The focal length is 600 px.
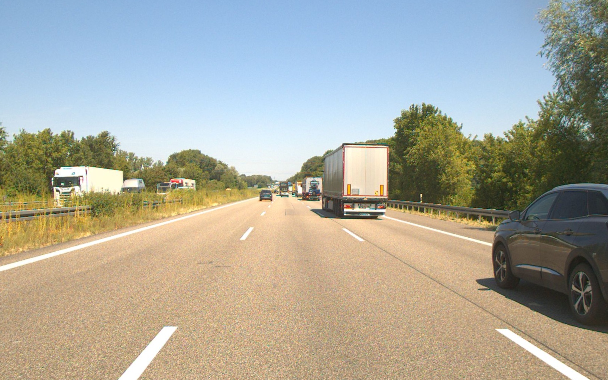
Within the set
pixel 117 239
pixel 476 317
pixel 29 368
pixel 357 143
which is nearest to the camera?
pixel 29 368

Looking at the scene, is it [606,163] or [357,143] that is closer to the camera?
[606,163]

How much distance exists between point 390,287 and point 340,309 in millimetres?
1988

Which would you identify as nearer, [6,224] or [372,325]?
[372,325]

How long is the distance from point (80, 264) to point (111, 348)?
6665 millimetres

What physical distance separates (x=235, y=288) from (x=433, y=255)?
6.64 meters

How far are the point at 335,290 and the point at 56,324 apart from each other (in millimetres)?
4096

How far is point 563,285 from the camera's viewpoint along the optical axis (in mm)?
7788

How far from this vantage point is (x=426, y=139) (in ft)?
172

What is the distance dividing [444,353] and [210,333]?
2.41 m

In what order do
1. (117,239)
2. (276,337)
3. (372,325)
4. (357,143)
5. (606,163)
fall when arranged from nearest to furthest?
(276,337)
(372,325)
(117,239)
(606,163)
(357,143)

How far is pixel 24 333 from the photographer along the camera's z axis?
625cm

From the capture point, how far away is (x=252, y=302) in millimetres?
8240

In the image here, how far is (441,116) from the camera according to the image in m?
59.0

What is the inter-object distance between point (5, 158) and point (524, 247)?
222ft

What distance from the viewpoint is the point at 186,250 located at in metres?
14.8

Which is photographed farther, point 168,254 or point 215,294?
point 168,254

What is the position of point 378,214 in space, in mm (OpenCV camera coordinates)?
(4009, 1242, 32246)

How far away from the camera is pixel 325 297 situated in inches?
337

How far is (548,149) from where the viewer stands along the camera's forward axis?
95.6 feet

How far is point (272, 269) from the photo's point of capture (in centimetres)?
1159

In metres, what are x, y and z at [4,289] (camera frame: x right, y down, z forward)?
(-4.48, 1.42, 8.95)

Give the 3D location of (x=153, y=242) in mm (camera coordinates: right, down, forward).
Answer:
(-4298, 1421, 17141)
